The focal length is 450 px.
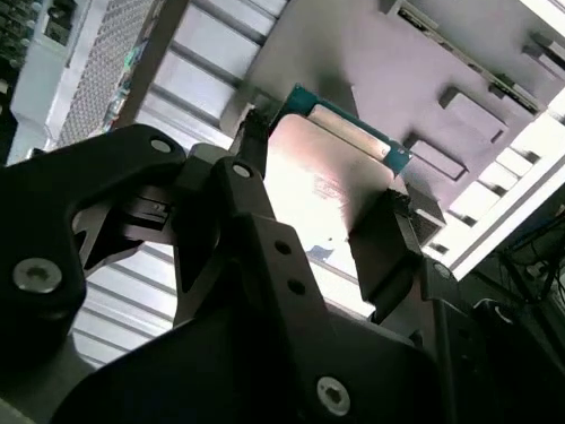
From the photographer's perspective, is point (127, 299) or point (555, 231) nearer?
point (127, 299)

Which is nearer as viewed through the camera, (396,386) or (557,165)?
(396,386)

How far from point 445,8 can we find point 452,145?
0.11m

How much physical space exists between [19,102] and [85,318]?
37.3cm

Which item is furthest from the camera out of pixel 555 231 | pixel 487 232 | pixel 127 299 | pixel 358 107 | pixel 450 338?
pixel 555 231

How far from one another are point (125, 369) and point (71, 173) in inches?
1.63

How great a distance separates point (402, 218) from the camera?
0.457 ft

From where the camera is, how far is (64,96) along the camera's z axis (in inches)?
8.25

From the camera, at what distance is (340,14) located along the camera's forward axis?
32.9cm

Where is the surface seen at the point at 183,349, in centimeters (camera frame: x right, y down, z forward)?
(-1.5, 2.1, 6.8)

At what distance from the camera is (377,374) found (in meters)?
0.08

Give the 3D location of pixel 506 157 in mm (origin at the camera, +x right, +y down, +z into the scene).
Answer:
(198, -48, 393)

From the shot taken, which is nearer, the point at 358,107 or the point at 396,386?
the point at 396,386

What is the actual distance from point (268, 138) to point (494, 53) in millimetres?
281

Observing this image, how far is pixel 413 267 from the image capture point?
0.12 metres

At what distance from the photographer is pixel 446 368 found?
7.9 centimetres

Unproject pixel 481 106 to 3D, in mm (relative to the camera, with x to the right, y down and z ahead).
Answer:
(158, -84, 353)

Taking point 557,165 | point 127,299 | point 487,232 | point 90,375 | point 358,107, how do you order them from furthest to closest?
point 127,299 > point 487,232 > point 557,165 > point 358,107 > point 90,375

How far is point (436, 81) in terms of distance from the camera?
353mm

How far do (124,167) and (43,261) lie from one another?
0.104ft

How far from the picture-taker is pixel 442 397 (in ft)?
0.24

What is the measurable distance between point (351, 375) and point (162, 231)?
5.9 centimetres

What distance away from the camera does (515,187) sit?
409 millimetres
